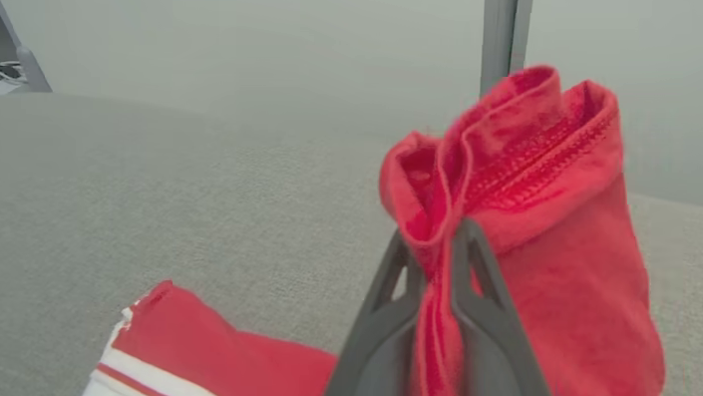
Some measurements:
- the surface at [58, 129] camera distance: 52 centimeters
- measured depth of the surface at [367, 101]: 79 centimeters
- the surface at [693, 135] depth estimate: 55 centimeters
